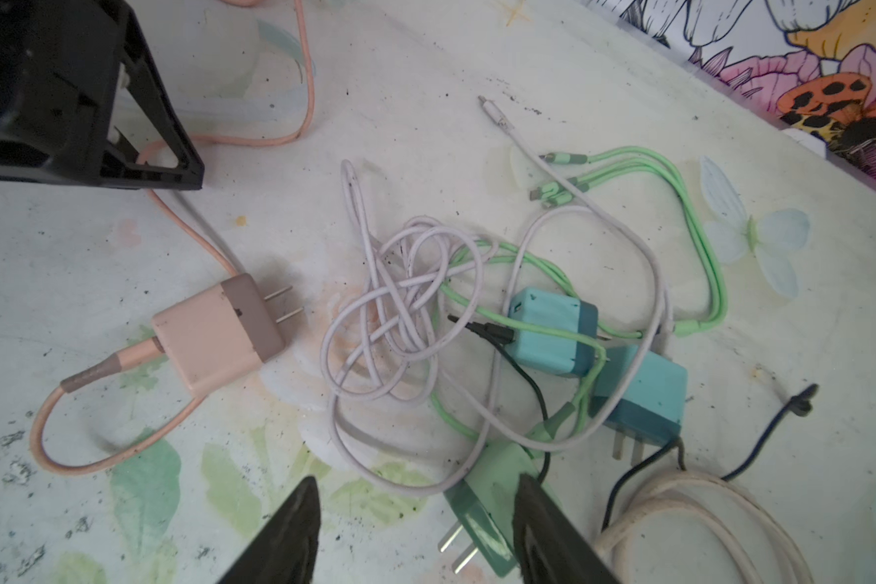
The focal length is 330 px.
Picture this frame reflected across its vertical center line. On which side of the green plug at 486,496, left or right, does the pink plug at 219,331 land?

right

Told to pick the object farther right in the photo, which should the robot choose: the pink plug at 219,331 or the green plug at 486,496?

the green plug

